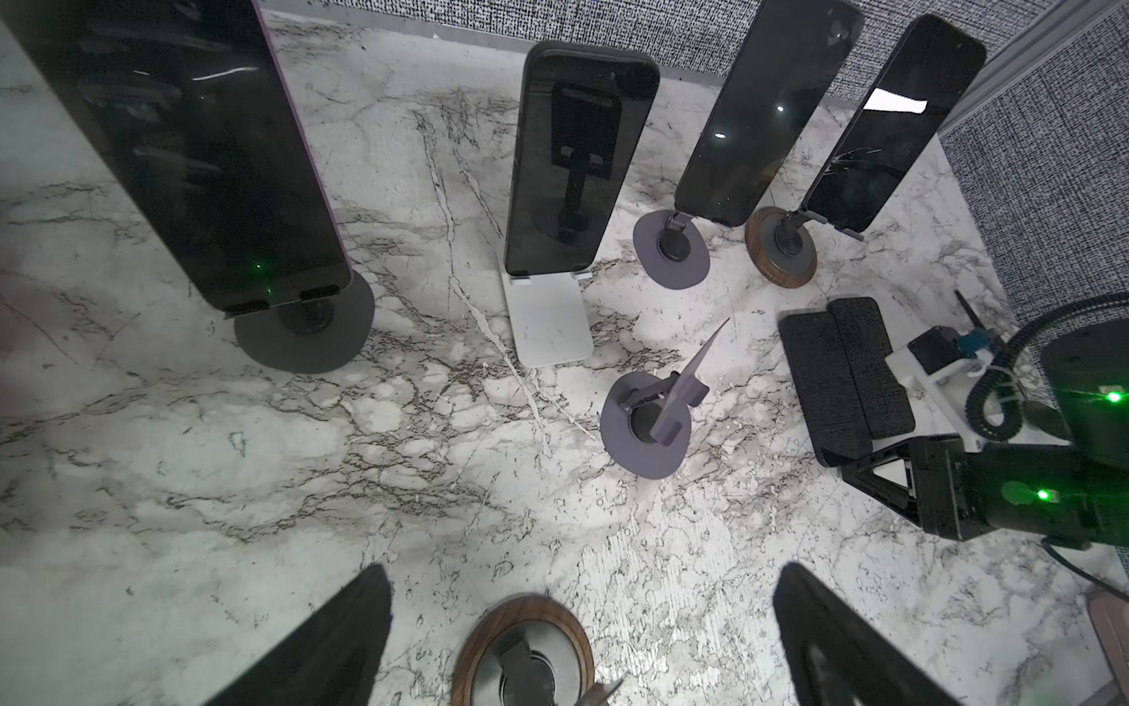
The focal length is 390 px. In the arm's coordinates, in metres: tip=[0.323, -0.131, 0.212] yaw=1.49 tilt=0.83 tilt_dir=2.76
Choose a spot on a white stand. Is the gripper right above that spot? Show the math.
White stand: at (543, 297)
Going straight down, the gripper lands at: (487, 532)
Error right in the picture ≈ 0.034 m
Error up in the picture ≈ 0.172 m
Picture right, in the arm's axes = (cos(yaw), sin(yaw)) = (cos(1.49), sin(1.49)) = (0.081, 0.997)
Picture up, in the arm's axes = (-sin(yaw), cos(yaw)) = (-0.997, 0.081)
Move = error right × picture right + error up × picture up = 0.034 × (0.081, 0.997) + 0.172 × (-0.997, 0.081) = (-0.169, 0.048) m
Goal = tip + move = (0.323, -0.131) + (-0.169, 0.048) = (0.154, -0.083) m
Distance to move = √((-0.169)² + 0.048²) = 0.176 m
Lined up (within 0.02 m)? 0.176 ≥ 0.02, so no
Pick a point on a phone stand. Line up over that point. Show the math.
Phone stand: at (303, 336)
Going straight down, the gripper lands at: (487, 532)
Error right in the picture ≈ -0.135 m
Error up in the picture ≈ 0.123 m
Picture right, in the arm's axes = (cos(yaw), sin(yaw)) = (cos(1.49), sin(1.49)) = (0.081, 0.997)
Picture up, in the arm's axes = (-sin(yaw), cos(yaw)) = (-0.997, 0.081)
Move = error right × picture right + error up × picture up = -0.135 × (0.081, 0.997) + 0.123 × (-0.997, 0.081) = (-0.134, -0.125) m
Goal = tip + move = (0.323, -0.131) + (-0.134, -0.125) = (0.189, -0.256) m
Distance to move = √((-0.134)² + (-0.125)²) = 0.183 m
Already lined up (within 0.02 m)? 0.183 ≥ 0.02, so no
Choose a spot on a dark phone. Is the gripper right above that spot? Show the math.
Dark phone: at (935, 62)
Going straight down, the gripper lands at: (487, 532)
Error right in the picture ≈ 0.307 m
Error up in the picture ≈ 0.324 m
Picture right, in the arm's axes = (cos(yaw), sin(yaw)) = (cos(1.49), sin(1.49)) = (0.081, 0.997)
Picture up, in the arm's axes = (-sin(yaw), cos(yaw)) = (-0.997, 0.081)
Move = error right × picture right + error up × picture up = 0.307 × (0.081, 0.997) + 0.324 × (-0.997, 0.081) = (-0.298, 0.332) m
Goal = tip + move = (0.323, -0.131) + (-0.298, 0.332) = (0.025, 0.201) m
Distance to move = √((-0.298)² + 0.332²) = 0.446 m
Lined up (within 0.02 m)? 0.446 ≥ 0.02, so no
